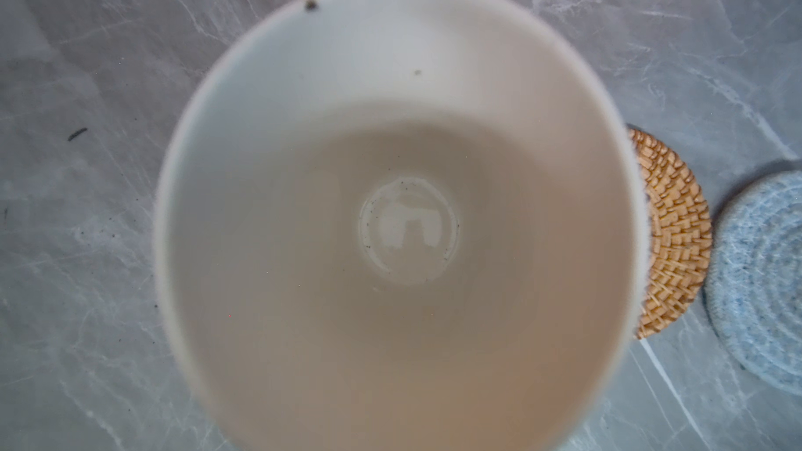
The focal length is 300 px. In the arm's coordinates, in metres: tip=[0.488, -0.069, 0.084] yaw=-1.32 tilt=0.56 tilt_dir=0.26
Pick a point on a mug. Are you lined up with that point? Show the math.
Mug: pixel (402, 214)
Where the gripper would land: (409, 324)
Offset right in the picture ≈ -0.004 m
Offset up in the picture ≈ 0.055 m
Picture right, in the arm's axes = (cos(yaw), sin(yaw)) = (cos(-1.32), sin(-1.32)) = (0.248, -0.969)
Picture up, in the arm's axes = (-sin(yaw), cos(yaw)) = (0.969, 0.248)
Move = offset right × picture right + offset up × picture up = -0.004 × (0.248, -0.969) + 0.055 × (0.969, 0.248) = (0.052, 0.018) m
New position = tip + move = (0.488, -0.069) + (0.052, 0.018) = (0.540, -0.051) m
Distance to move = √(0.052² + 0.018²) = 0.055 m
Lined up (within 0.02 m)? 0.055 ≥ 0.02, so no
